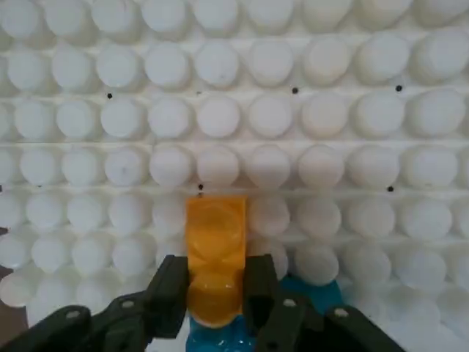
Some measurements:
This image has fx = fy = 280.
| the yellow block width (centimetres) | 2.6 |
